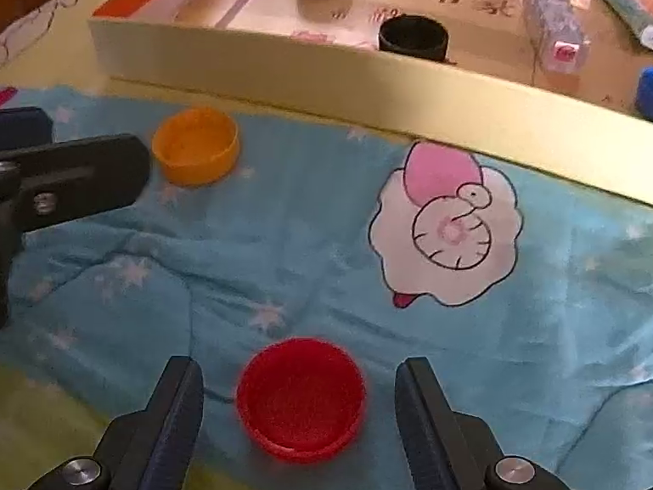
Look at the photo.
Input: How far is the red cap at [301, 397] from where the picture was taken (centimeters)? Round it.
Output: I'd say 13 cm.
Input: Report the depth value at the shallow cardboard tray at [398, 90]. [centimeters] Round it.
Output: 17 cm from the camera.
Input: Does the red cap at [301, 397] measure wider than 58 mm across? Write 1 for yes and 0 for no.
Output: 0
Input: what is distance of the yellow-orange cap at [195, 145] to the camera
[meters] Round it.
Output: About 0.18 m from the camera.
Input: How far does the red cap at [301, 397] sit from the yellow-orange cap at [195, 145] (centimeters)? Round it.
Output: Best guess: 10 cm.
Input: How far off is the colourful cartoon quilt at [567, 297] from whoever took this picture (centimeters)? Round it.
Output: The colourful cartoon quilt at [567, 297] sits about 14 cm away.
